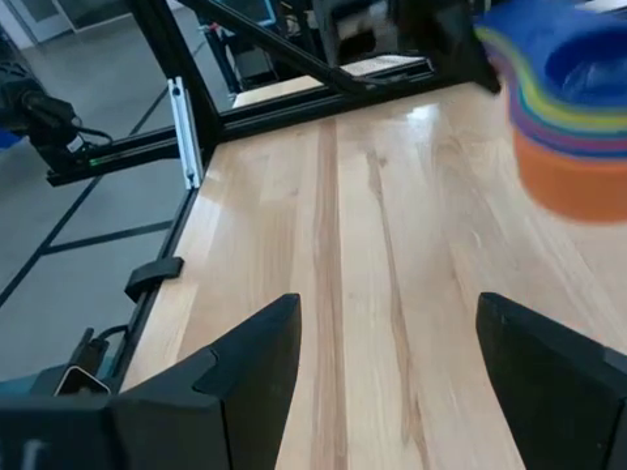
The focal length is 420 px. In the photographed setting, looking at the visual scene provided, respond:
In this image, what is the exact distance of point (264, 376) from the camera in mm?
75

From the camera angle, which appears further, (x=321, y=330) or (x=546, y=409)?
(x=321, y=330)

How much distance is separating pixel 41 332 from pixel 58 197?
1.27 metres

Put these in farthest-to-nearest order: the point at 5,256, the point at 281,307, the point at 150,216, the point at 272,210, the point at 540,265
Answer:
the point at 5,256
the point at 150,216
the point at 272,210
the point at 540,265
the point at 281,307

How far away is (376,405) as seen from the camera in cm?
26.3

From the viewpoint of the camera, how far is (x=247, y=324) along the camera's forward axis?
86mm

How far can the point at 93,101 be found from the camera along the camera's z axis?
3.86m

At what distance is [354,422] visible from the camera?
0.851 ft

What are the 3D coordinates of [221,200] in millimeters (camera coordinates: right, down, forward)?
(-108, -41, 510)

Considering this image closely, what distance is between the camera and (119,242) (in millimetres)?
2148

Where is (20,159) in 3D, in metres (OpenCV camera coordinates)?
(-2.340, -0.601, 3.550)

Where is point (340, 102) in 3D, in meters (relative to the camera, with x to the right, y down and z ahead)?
(0.038, -0.182, 0.579)

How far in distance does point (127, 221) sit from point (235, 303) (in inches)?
83.10

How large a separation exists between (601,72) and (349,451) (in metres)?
0.23

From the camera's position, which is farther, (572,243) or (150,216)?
(150,216)

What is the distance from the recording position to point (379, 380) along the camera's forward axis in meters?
0.28

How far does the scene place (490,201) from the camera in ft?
1.20

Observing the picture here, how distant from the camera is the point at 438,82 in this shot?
55.1 cm

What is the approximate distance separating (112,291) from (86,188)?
3.852ft

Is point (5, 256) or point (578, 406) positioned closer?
point (578, 406)

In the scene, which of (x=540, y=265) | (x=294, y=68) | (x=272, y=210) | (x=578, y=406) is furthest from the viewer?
(x=294, y=68)

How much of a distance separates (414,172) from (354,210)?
7.8cm

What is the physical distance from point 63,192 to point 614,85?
3170 mm
